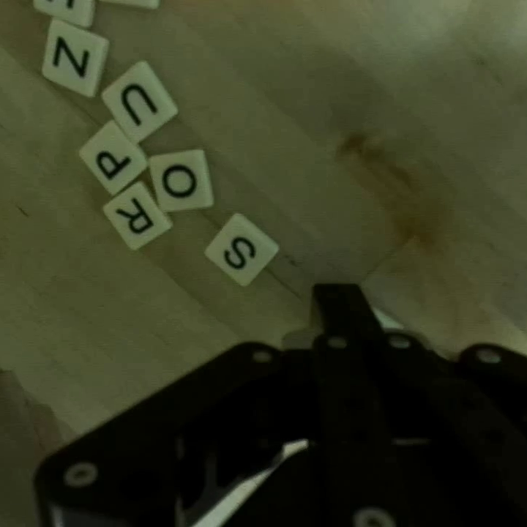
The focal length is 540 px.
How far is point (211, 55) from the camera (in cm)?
15.9
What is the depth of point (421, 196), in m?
0.157
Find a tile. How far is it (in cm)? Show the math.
Pixel: (241, 251)
Edge pixels: (219, 231), (263, 268)
Apparent size = √((263 - 219)² + (268 - 231)²) = 57 px
True size ≈ 1.9 cm
Depth = focal length · true size / apparent size = 540 · 1.9 / 57 = 18.0 cm
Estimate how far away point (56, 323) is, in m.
0.216
